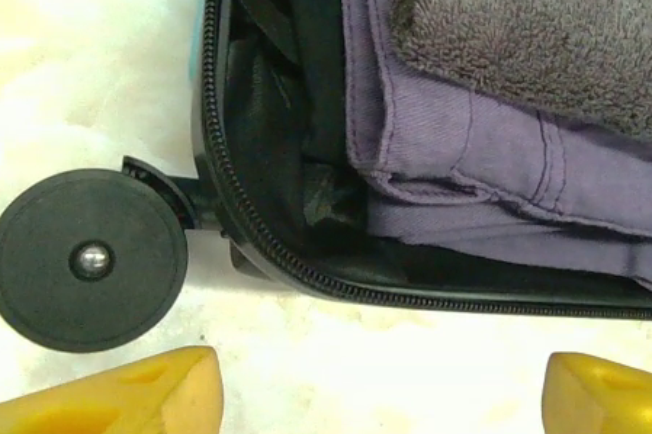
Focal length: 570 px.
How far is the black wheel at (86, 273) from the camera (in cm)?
17.6
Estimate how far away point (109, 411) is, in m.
0.070
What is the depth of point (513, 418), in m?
0.280
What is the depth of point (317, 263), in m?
0.155
